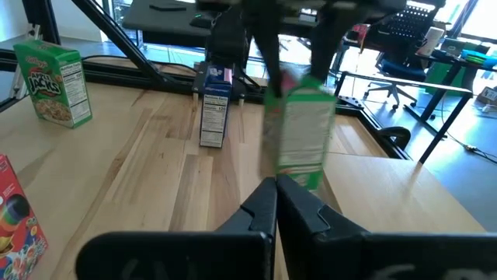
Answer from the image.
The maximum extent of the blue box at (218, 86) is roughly 13.6 cm.
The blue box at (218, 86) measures 3.8 cm across.
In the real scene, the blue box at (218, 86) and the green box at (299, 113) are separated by 19.4 cm, point to point.
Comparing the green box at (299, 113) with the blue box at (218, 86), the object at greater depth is the blue box.
